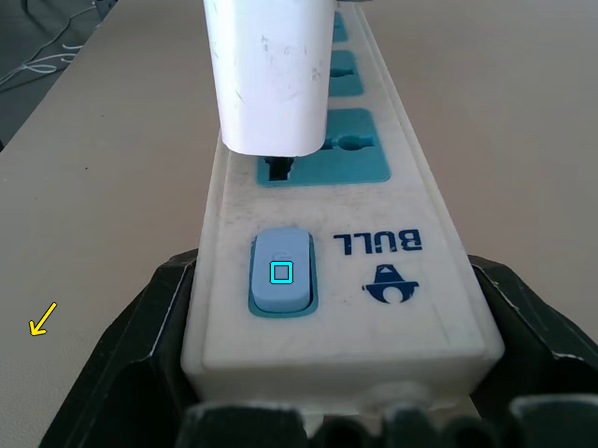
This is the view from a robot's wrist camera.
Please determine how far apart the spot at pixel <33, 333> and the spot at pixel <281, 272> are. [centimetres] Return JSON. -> {"estimate_cm": 8.7}
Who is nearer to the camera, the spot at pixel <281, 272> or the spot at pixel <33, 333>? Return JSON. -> {"estimate": "spot at pixel <281, 272>"}
